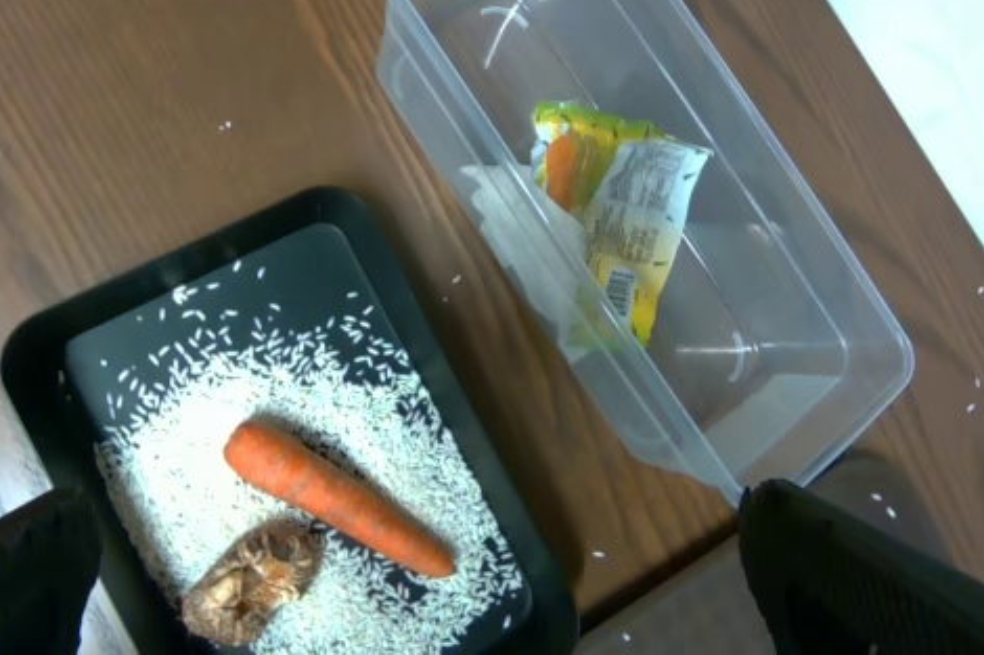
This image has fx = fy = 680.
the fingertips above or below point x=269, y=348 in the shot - below
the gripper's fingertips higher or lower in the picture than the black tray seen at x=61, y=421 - lower
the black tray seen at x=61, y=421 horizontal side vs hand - left
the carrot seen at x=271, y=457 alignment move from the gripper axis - 7.3 cm to the left, 15.2 cm down
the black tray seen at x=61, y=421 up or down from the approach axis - down
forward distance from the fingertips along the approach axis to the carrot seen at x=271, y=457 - 18.9 cm
